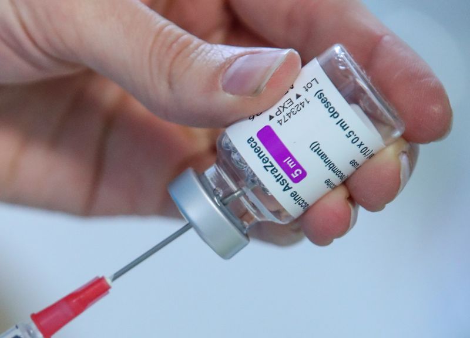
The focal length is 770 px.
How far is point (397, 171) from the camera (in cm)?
17.5
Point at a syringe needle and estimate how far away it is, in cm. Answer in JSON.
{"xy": [168, 240], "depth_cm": 16.4}
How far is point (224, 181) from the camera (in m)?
0.170
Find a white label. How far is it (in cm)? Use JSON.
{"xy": [306, 141], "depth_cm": 14.9}
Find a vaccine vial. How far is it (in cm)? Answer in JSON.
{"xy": [288, 154], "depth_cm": 14.9}
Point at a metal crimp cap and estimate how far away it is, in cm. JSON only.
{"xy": [207, 215], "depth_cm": 16.2}
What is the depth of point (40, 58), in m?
0.168
